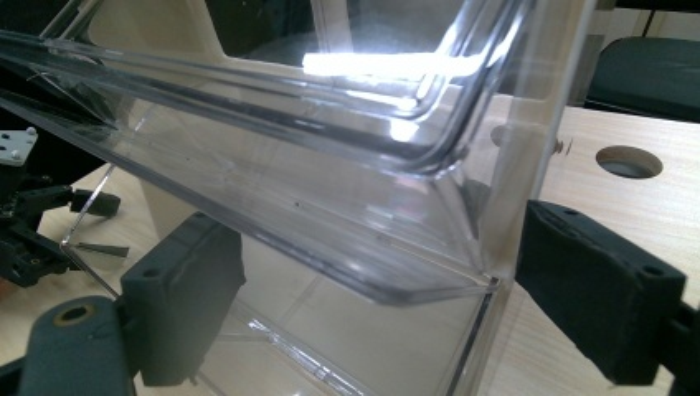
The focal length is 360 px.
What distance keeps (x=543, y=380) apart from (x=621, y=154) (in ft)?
0.831

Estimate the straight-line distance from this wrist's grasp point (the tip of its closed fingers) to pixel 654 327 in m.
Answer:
0.069

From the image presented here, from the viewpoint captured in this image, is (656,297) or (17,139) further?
(17,139)

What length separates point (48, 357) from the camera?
52mm

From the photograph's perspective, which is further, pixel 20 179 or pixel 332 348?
pixel 20 179

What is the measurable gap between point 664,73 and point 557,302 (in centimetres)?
110.3

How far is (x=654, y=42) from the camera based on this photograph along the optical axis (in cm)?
99.1

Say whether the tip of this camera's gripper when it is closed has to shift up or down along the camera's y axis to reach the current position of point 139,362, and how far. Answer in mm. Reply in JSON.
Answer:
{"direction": "down", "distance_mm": 25}

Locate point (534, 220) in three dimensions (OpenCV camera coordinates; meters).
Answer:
(0.046, 0.006, 0.090)

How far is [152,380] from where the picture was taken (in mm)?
70

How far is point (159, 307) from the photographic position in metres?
0.065

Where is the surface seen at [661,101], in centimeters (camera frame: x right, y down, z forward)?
(68.4, -21.1, 78.2)

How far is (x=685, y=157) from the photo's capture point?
321 millimetres

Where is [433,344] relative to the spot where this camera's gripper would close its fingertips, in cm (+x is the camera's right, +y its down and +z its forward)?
(4.5, 8.8, 11.9)

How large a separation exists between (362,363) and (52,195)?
1.077ft

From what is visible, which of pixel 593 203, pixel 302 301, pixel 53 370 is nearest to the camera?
pixel 53 370

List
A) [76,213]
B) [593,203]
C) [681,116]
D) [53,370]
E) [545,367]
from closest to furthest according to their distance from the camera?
[53,370], [545,367], [593,203], [76,213], [681,116]

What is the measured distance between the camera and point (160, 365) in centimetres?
6.9

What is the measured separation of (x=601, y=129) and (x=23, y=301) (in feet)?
1.896

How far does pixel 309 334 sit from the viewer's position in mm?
252

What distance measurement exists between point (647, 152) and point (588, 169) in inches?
2.44

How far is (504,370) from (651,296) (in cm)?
17.9

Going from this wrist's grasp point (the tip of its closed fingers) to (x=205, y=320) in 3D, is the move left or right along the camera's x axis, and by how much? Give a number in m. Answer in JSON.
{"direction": "left", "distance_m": 0.040}

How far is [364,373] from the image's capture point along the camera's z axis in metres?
0.226

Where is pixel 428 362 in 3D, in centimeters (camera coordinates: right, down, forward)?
(5.0, 10.3, 22.4)

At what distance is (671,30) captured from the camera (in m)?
1.052

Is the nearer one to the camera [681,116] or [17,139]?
[17,139]
